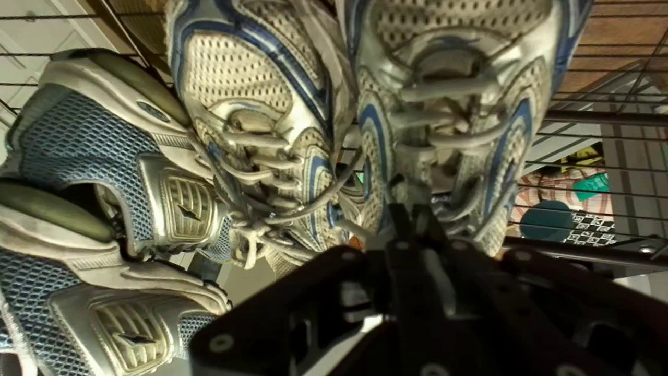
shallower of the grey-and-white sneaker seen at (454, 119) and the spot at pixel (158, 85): grey-and-white sneaker seen at (454, 119)
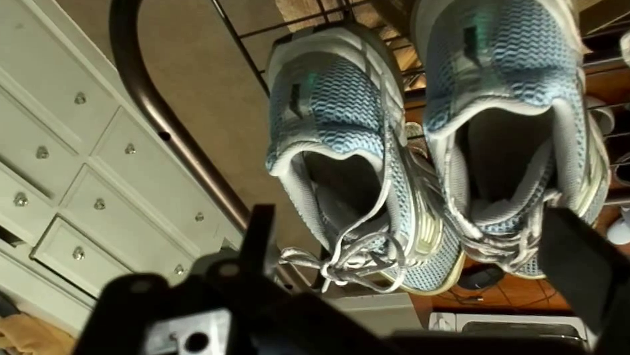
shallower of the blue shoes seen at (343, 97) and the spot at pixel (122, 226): blue shoes seen at (343, 97)
